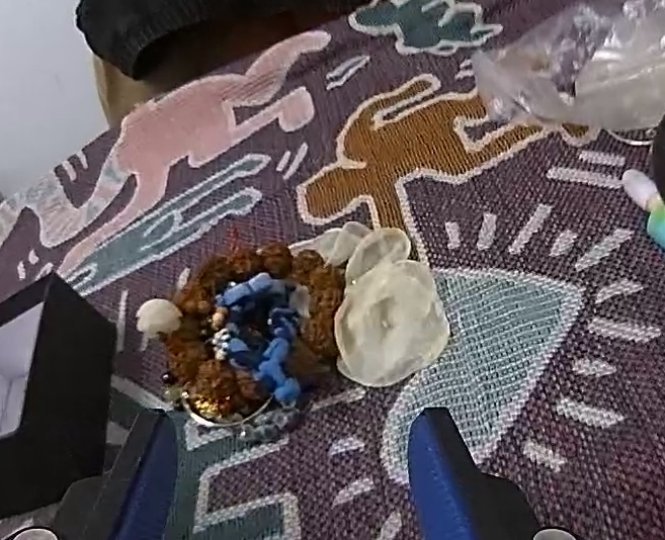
Given 13 inches, is the spot at pixel (x=636, y=32) nearer the camera than that? (yes/no) -> yes
Is the spot at pixel (x=413, y=266) less than 5 inches away from where the picture was taken? (yes/no) -> no
Quick one: depth of the spot at pixel (x=402, y=237)? Give it in inches. -> 12.5 inches
